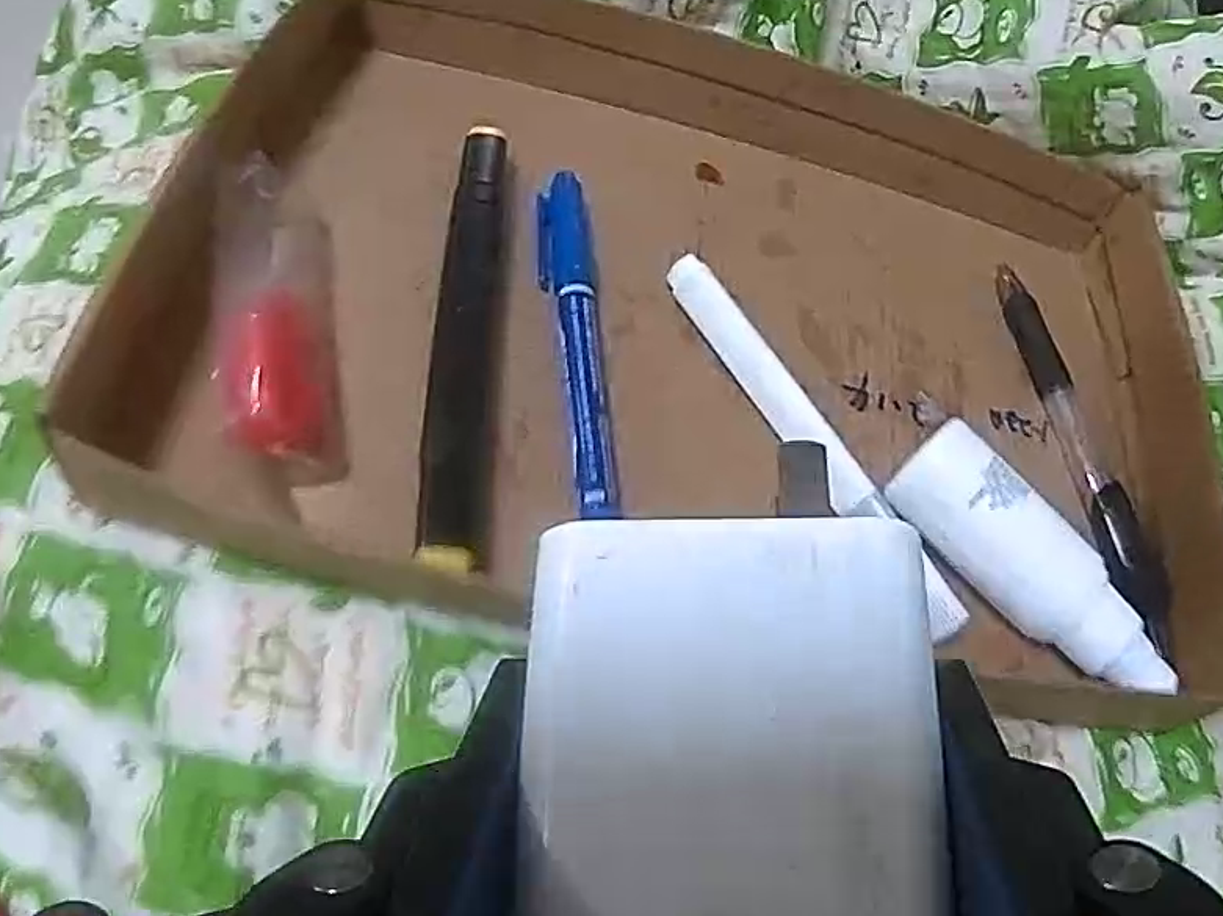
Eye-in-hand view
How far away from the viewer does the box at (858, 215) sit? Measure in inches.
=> Around 12.9 inches.
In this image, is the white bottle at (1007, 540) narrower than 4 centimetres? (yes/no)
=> yes
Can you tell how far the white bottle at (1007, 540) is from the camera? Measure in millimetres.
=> Approximately 236 millimetres.
